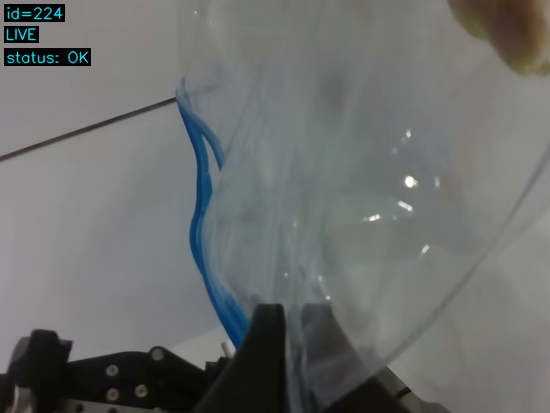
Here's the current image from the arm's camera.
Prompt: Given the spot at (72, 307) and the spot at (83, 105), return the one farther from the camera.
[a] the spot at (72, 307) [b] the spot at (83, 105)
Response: [a]

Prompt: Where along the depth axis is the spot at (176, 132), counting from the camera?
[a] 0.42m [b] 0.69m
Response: [b]

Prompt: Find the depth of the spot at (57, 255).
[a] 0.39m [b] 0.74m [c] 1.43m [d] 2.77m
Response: [b]

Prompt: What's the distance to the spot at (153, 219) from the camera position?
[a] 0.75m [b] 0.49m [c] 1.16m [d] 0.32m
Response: [a]

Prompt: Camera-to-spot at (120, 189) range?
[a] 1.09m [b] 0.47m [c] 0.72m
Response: [c]

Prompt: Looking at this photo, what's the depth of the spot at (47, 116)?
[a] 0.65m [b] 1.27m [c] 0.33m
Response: [a]

